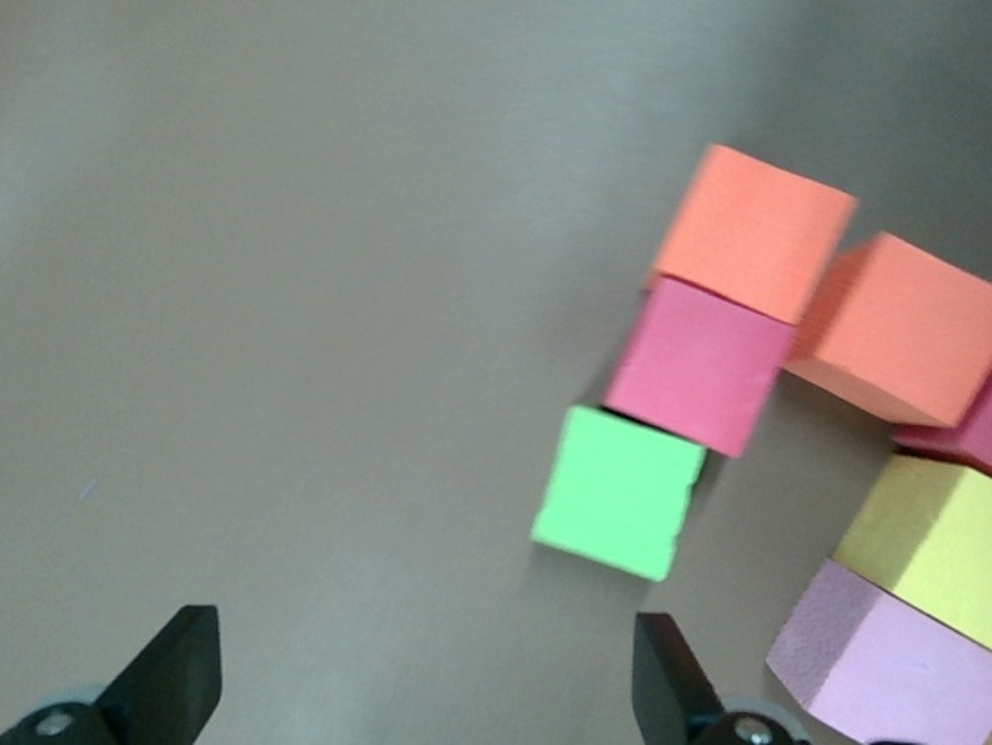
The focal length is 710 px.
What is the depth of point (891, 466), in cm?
33.9
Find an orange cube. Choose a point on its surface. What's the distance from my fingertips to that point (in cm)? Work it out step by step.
Where the fingertips would meet: at (428, 648), depth ≈ 16.4 cm
Orange cube: at (754, 229), depth ≈ 29.9 cm
Forward = object depth - fingertip depth = 29.9 - 16.4 = 13.5 cm
Right of the fingertips ≈ 13.1 cm
Down from the fingertips ≈ -12.7 cm
Distance = sqrt(forward^2 + right^2 + down^2) = sqrt(13.5^2 + 13.1^2 + (-12.7)^2) = 22.7 cm
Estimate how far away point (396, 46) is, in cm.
37.8
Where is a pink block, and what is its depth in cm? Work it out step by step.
Position in the image: (704, 357)
Edge pixels: (630, 339), (767, 394)
Apparent size = sqrt((767 - 630)^2 + (394 - 339)^2) = 148 px
Actual size ≈ 6.1 cm
Depth = focal length * actual size / apparent size = 710 * 6.1 / 148 = 29.3 cm
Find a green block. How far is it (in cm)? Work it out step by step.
Position in the image: (615, 509)
Edge pixels: (597, 560), (638, 425)
Apparent size = sqrt((638 - 597)^2 + (560 - 425)^2) = 141 px
Actual size ≈ 6.0 cm
Depth = focal length * actual size / apparent size = 710 * 6.0 / 141 = 30.2 cm
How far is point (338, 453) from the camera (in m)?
0.378
